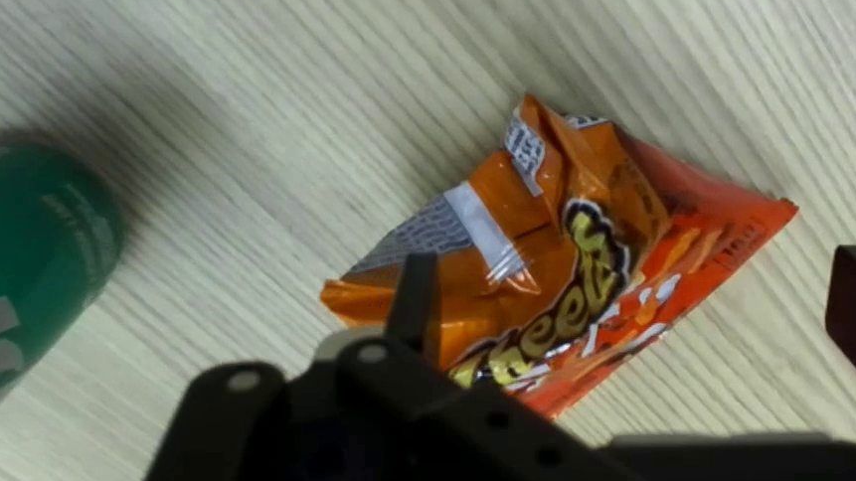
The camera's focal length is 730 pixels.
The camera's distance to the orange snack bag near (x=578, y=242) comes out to 0.170 m.
